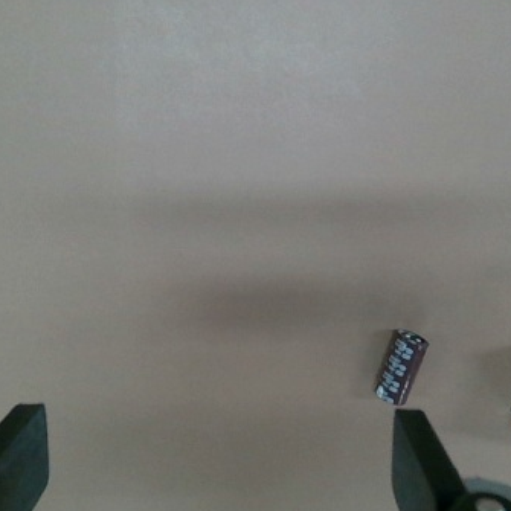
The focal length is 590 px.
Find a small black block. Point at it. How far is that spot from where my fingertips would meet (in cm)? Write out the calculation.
Where the fingertips would meet: at (225, 423), depth ≈ 16.4 cm
Small black block: at (404, 368), depth ≈ 51.8 cm
Ahead = object depth - fingertip depth = 51.8 - 16.4 = 35.4 cm
Right of the fingertips ≈ 13.4 cm
Down from the fingertips ≈ 8.1 cm
Distance = √(ahead² + right² + down²) = √(35.4² + 13.4² + 8.1²) = 38.7 cm
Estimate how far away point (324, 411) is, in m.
0.555
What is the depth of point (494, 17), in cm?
49.4
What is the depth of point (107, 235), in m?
0.528
